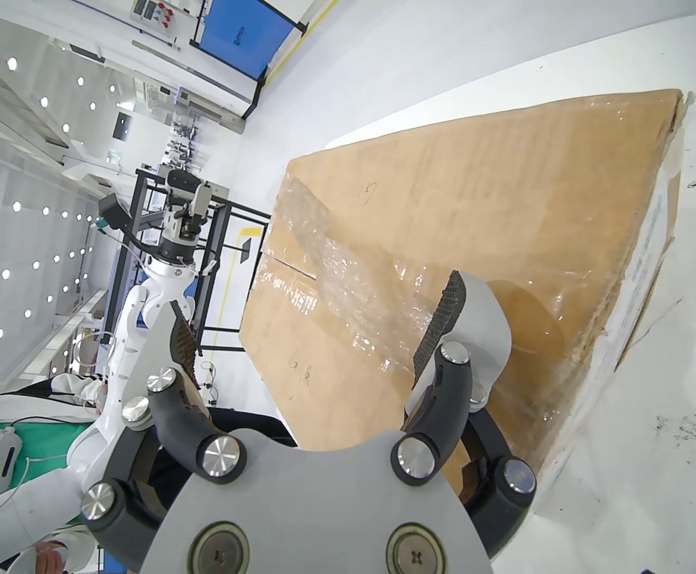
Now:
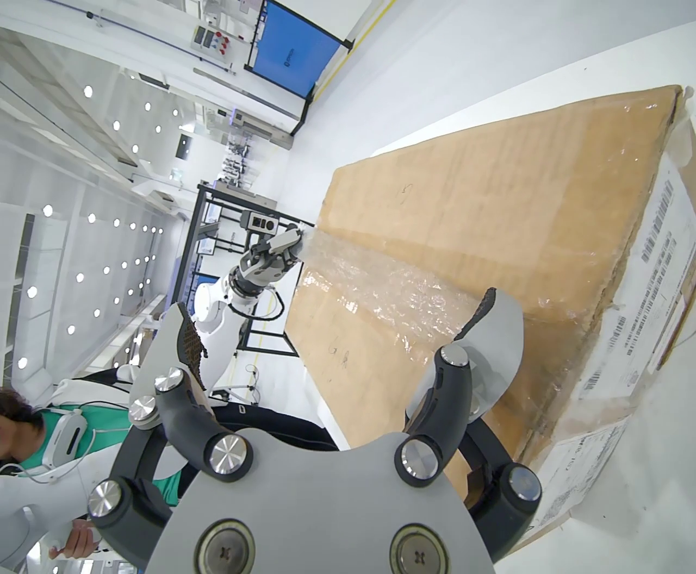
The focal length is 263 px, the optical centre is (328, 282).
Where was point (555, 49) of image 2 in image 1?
[504, 47]
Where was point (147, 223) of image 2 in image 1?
[81, 211]
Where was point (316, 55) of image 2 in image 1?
[268, 34]
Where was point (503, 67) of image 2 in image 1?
[456, 62]
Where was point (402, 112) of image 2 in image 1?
[359, 100]
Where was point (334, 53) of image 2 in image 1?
[287, 35]
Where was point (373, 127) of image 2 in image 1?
[330, 114]
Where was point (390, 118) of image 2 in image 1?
[347, 106]
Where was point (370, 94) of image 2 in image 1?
[326, 80]
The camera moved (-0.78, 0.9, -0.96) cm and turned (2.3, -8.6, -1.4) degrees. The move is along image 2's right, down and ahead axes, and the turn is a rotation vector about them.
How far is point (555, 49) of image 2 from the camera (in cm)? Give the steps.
Same point in image 1: (504, 47)
Lens distortion: too large to triangulate
Depth by eye: about 83.1 cm
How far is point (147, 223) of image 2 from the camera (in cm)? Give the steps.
Same point in image 1: (81, 211)
Lens distortion: small
Without the rotation = (81, 211) rotated by (-2.3, 8.6, 1.4) degrees = (150, 225)
Parallax in x = 150 - 147 = 3 px, too small to triangulate
Depth by eye: about 546.3 cm
